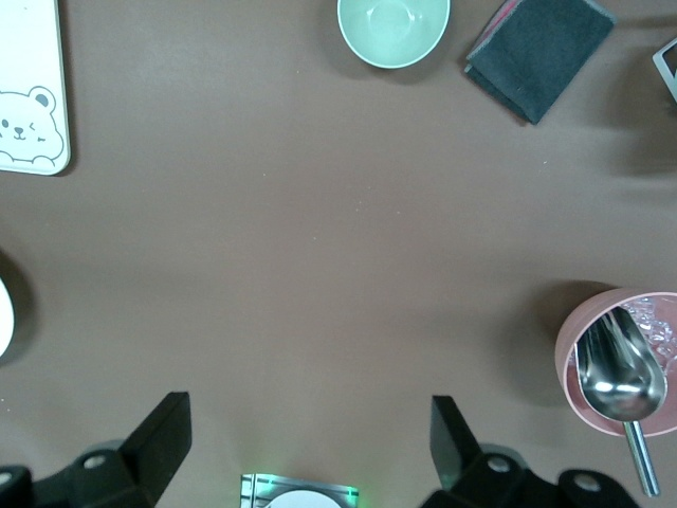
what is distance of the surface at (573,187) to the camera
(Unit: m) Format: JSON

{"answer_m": 0.524}

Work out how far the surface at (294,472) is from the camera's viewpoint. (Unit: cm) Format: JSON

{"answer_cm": 66.3}

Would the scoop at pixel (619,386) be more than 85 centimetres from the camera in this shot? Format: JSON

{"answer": false}

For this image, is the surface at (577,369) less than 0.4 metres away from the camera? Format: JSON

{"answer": false}

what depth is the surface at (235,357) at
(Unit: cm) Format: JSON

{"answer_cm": 61.2}

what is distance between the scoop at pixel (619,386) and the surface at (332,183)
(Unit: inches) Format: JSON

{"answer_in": 17.6}

